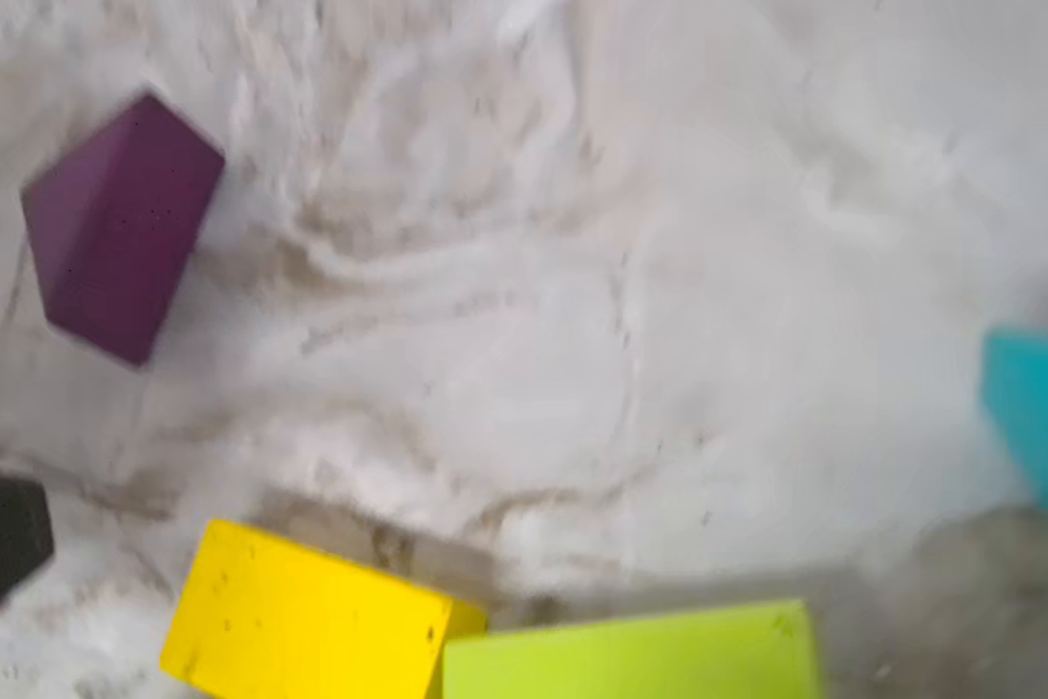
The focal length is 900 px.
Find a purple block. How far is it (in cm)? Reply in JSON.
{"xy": [120, 202], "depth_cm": 20.8}
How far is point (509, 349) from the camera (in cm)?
18.3
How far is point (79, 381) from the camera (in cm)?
23.3
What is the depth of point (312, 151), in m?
0.22
